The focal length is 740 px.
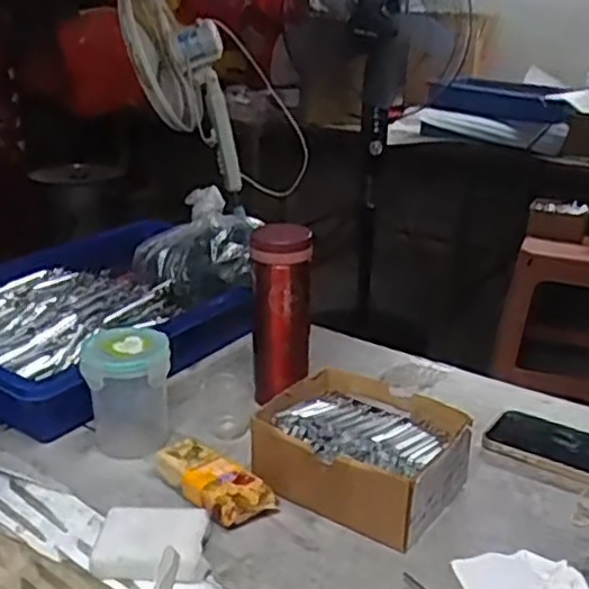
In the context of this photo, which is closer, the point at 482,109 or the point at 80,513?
the point at 80,513

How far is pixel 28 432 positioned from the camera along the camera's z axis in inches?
27.53

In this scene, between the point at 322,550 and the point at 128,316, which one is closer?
the point at 322,550

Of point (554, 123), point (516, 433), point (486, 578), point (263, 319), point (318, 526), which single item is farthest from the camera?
point (554, 123)

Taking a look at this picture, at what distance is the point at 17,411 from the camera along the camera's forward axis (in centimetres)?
68.6

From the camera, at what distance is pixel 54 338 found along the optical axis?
28.72 inches

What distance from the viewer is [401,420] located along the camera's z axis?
65.2cm

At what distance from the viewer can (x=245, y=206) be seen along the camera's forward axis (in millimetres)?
2284

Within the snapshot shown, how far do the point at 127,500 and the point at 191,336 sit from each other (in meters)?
0.248

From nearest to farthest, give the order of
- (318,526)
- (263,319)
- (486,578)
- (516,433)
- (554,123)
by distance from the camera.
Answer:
(486,578), (318,526), (516,433), (263,319), (554,123)

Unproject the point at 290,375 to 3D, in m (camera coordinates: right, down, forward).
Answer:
(-0.004, 0.083, 0.754)

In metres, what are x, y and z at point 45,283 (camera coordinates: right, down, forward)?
(-0.295, -0.012, 0.890)

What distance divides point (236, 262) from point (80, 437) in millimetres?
268

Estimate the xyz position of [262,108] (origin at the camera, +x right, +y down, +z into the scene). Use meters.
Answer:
(-0.094, -0.548, 2.238)

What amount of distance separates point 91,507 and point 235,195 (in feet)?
5.595

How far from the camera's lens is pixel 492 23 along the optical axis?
6.819 feet

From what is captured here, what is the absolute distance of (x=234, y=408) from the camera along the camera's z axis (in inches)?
29.49

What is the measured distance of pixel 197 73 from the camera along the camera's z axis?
1927 millimetres

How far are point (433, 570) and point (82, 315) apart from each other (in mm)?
445

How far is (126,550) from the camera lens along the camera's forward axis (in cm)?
53.6

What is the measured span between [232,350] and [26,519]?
0.312 meters

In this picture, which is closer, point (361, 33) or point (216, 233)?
point (216, 233)

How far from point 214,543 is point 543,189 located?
1514 mm
